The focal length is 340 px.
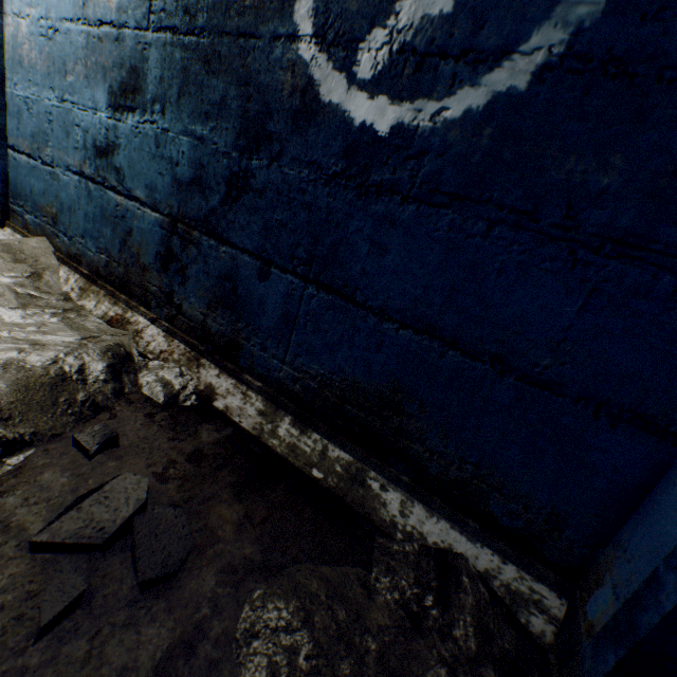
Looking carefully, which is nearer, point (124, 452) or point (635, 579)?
point (635, 579)

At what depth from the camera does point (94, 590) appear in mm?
698

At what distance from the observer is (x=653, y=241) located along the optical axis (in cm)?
69

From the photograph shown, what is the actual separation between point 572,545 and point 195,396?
1.30m

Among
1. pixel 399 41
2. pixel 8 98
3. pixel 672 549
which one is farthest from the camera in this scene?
pixel 8 98

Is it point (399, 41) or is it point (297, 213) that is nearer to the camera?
point (399, 41)

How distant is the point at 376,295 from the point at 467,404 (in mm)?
398

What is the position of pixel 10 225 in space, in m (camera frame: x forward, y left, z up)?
(2.14, 2.08, 0.71)

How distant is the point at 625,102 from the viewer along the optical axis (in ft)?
2.22

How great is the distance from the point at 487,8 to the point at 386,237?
21.1 inches

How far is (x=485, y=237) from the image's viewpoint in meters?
0.84

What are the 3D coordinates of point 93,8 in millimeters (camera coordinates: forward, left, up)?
(1439, 1041, 1401)

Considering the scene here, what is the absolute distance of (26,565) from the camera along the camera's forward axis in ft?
2.31

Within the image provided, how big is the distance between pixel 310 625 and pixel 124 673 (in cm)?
34

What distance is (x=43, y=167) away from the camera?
1.86 metres

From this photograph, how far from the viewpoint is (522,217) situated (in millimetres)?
793

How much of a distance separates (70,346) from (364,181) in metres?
1.20

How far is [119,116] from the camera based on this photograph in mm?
1469

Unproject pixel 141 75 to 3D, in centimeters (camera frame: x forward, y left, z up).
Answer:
(136, 79, 105)

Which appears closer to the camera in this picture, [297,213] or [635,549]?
[635,549]

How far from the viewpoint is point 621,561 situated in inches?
29.0

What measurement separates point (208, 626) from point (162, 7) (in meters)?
1.93

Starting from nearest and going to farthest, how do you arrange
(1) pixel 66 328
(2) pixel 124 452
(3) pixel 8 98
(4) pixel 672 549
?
(4) pixel 672 549 < (2) pixel 124 452 < (1) pixel 66 328 < (3) pixel 8 98
